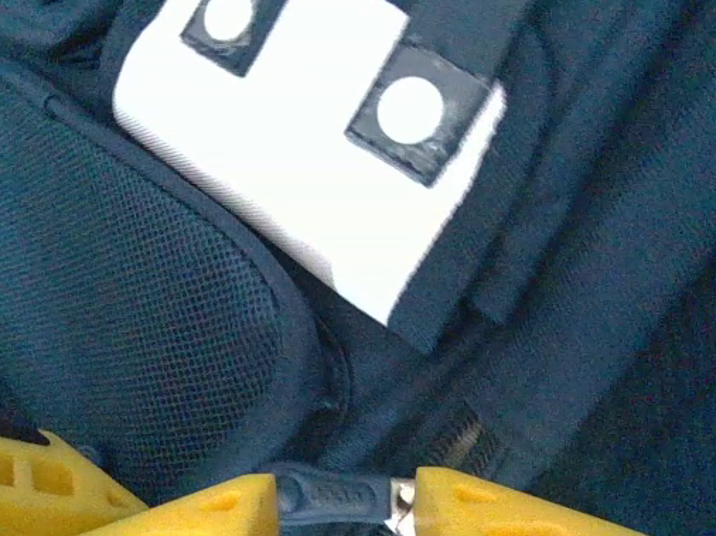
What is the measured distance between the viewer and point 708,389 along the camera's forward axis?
11.3cm

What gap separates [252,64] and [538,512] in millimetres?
117

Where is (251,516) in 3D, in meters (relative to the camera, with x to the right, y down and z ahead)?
(-0.014, 0.033, 0.072)

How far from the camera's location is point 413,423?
0.418 ft

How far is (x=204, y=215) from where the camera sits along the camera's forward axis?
12.9 centimetres

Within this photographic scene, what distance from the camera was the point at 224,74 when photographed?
0.462 ft

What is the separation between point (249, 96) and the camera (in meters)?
0.137

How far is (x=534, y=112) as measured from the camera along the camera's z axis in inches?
4.40

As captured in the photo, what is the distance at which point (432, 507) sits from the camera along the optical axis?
0.078 meters

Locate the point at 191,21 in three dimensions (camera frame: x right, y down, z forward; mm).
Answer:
(-44, -65, 145)

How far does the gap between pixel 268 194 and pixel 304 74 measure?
0.098ft

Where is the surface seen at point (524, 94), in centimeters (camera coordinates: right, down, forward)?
(3.3, -3.5, 11.3)

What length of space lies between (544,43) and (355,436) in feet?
0.310

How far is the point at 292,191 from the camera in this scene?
0.131 meters

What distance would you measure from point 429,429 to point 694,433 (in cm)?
5.4

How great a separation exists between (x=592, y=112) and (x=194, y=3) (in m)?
0.103

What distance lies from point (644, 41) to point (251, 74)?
0.087m

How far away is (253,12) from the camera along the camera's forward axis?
138 millimetres
